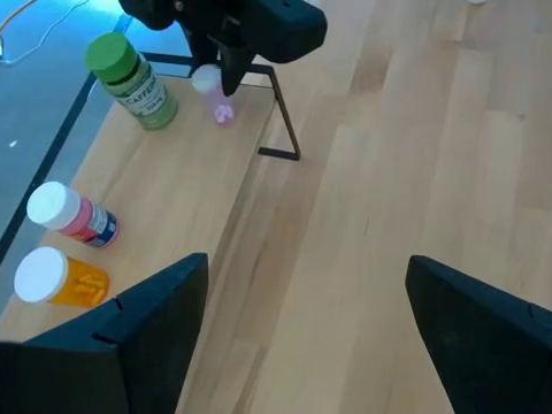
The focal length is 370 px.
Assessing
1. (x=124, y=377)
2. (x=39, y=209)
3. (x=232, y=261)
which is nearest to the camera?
(x=124, y=377)

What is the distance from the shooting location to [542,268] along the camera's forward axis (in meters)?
0.413

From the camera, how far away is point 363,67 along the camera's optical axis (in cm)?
57.0

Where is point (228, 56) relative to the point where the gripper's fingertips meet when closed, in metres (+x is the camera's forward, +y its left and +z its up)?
(0.201, 0.049, 0.145)

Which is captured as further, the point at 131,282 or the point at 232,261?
the point at 232,261

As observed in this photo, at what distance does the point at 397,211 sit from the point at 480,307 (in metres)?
0.416

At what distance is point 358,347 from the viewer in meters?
0.421

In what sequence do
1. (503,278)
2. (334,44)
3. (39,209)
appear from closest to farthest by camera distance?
(39,209) < (503,278) < (334,44)

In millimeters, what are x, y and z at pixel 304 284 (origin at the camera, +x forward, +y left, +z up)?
(462, -35, -96)

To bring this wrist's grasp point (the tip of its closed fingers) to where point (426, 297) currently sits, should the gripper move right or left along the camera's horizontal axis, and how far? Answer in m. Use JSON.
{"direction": "right", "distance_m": 0.029}

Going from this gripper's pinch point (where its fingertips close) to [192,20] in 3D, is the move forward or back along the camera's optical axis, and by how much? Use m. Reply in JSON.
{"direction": "forward", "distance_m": 0.201}

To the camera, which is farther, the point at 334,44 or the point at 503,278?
the point at 334,44

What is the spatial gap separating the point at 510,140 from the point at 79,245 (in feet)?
1.723

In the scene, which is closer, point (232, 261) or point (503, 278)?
point (503, 278)

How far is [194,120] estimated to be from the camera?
16.00 inches

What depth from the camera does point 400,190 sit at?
19.02 inches

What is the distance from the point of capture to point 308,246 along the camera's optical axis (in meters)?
0.480

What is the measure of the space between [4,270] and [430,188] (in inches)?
65.65

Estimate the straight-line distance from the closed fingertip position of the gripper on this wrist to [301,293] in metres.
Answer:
0.360

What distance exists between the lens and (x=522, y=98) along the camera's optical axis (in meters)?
0.496

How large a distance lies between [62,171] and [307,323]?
1.535 m

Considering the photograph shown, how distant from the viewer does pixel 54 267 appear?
297 mm

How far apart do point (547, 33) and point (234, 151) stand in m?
0.487

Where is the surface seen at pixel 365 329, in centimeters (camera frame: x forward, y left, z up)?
(42.7, -10.3, -14.1)

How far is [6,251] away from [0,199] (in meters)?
0.264

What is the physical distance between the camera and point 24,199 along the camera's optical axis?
1.593 metres

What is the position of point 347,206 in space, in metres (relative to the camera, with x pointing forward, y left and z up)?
(0.490, -0.094, 0.001)
